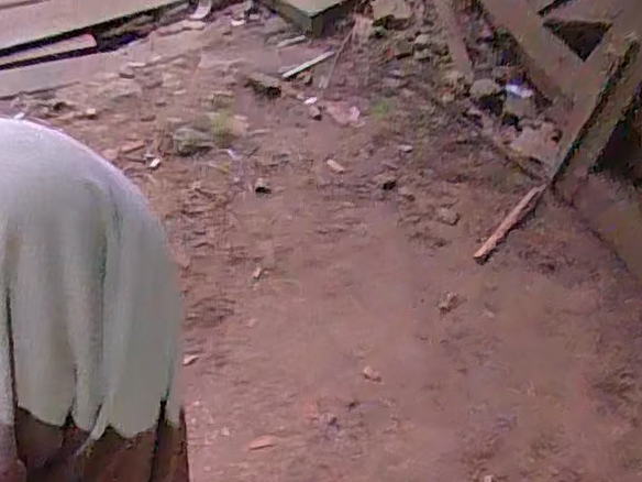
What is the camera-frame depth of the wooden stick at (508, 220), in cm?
93.8
